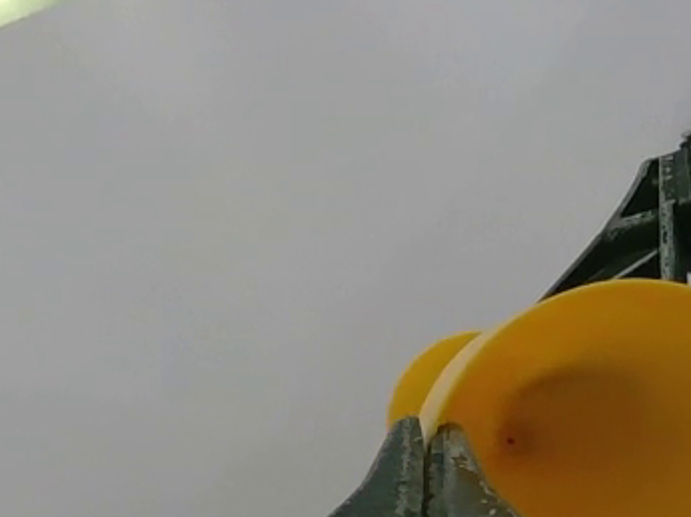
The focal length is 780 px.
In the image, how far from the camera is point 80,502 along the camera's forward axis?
2.017 feet

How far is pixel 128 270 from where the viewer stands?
65.9 centimetres

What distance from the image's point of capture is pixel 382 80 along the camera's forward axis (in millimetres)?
680

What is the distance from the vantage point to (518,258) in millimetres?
629

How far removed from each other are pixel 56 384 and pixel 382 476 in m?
0.583

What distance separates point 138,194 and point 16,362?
0.548 ft

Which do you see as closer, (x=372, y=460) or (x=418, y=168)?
(x=372, y=460)

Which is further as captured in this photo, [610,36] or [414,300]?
[610,36]

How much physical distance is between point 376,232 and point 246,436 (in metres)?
0.194

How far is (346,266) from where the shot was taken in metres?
0.641

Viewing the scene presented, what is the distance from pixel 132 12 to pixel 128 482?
40.1 centimetres

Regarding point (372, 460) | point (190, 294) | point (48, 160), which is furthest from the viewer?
point (48, 160)

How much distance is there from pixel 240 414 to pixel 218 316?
8.1cm

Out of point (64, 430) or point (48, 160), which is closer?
point (64, 430)

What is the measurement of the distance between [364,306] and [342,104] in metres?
0.174

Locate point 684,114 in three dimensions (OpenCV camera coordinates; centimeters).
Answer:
(28.5, -12.2, 64.6)

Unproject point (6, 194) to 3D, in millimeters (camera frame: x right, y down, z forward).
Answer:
(-280, -51, 689)

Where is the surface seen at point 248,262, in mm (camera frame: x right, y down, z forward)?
(-77, 4, 650)

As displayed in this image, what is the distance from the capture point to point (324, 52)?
0.693m

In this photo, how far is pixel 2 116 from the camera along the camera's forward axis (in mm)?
708

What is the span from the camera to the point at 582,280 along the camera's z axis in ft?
0.874

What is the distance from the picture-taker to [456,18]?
2.259ft

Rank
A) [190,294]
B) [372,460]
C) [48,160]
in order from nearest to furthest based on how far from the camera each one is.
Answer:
[372,460]
[190,294]
[48,160]
